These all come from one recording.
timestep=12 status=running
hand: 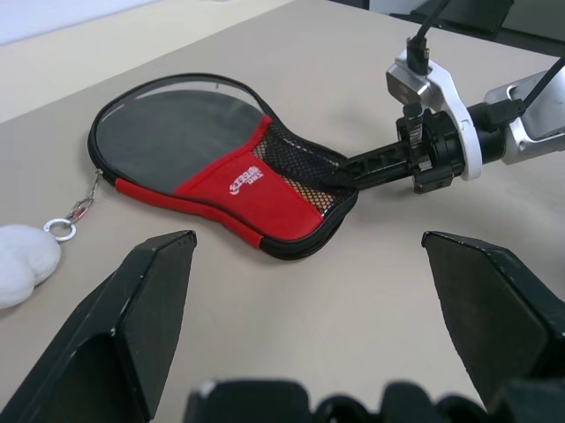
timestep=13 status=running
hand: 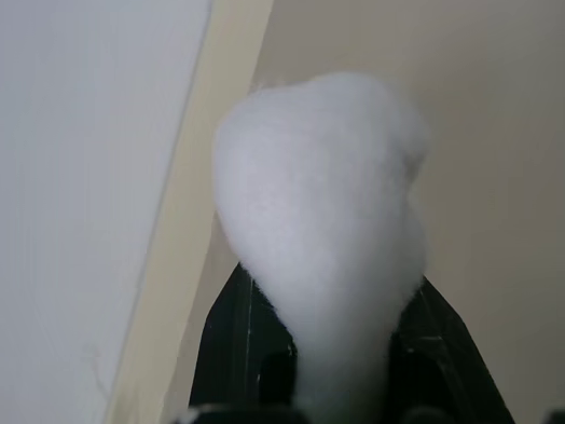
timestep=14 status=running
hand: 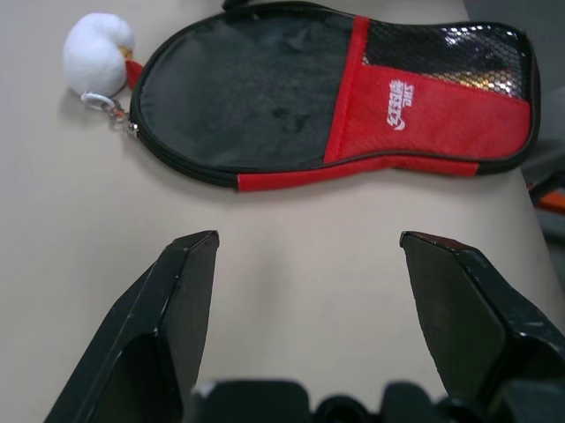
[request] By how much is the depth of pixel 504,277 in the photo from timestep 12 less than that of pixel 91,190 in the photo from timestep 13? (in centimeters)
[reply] 40.9
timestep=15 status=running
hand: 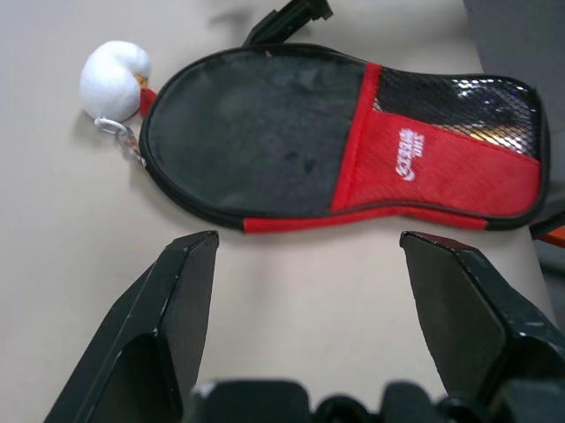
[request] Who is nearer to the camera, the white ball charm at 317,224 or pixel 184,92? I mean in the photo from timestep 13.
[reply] white ball charm at 317,224
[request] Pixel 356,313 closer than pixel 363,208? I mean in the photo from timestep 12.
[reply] Yes
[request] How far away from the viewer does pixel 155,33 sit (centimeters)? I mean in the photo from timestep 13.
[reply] 44.0
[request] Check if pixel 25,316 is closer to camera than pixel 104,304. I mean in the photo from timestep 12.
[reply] No
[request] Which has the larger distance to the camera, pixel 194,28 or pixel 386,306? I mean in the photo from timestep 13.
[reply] pixel 194,28
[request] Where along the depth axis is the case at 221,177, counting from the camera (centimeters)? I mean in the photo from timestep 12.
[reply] 31.3
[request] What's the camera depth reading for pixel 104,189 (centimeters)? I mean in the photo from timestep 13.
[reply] 47.8
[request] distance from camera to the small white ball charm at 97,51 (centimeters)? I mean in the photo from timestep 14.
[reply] 23.9
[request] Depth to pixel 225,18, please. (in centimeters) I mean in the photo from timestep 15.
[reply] 32.5
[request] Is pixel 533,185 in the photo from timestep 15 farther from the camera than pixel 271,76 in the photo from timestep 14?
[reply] No
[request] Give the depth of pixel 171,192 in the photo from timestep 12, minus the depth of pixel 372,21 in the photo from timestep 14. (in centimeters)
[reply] 4.5
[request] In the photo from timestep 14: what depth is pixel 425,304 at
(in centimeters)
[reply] 8.7
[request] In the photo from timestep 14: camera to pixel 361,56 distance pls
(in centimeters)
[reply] 24.2
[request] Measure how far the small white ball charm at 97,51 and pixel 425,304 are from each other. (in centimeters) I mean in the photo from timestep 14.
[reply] 26.2
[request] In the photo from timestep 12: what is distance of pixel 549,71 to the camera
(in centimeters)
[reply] 25.1
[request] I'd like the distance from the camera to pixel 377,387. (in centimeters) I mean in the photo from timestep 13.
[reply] 6.2
